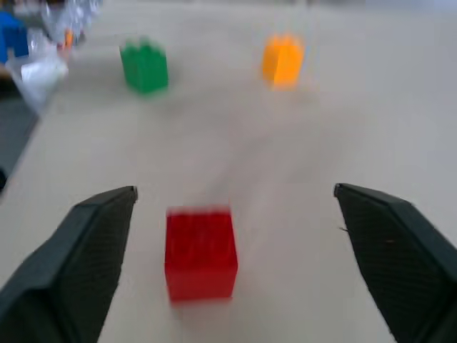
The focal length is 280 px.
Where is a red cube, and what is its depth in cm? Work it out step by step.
Position in the image: (201, 251)
Opposite edges: (197, 210), (204, 298)
Apparent size = √((204 - 197)² + (298 - 210)²) = 88 px
Real size ≈ 4.2 cm
Distance from the camera = focal length · real size / apparent size = 280 · 4.2 / 88 = 13.4 cm
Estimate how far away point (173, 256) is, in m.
0.120
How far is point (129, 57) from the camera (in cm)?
26.1
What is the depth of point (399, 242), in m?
0.067
